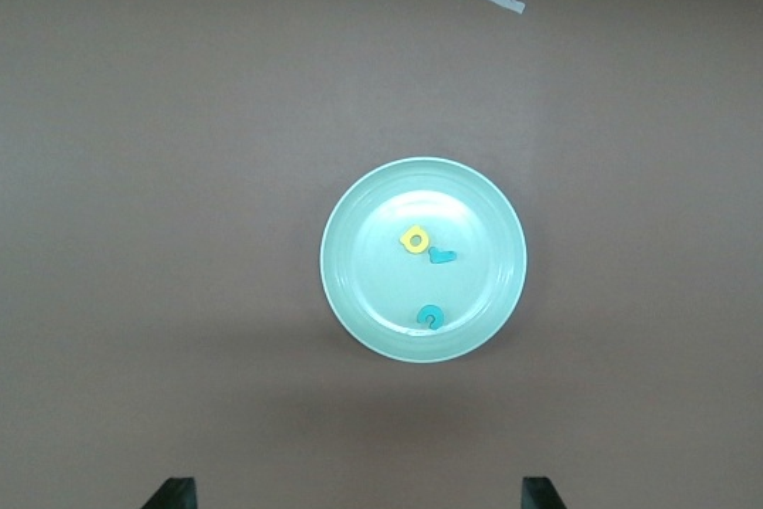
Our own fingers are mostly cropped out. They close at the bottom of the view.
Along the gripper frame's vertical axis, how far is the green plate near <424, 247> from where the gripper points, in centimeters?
6.2 up
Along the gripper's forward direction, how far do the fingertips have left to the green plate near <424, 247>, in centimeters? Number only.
38.4
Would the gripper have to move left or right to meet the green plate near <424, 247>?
right
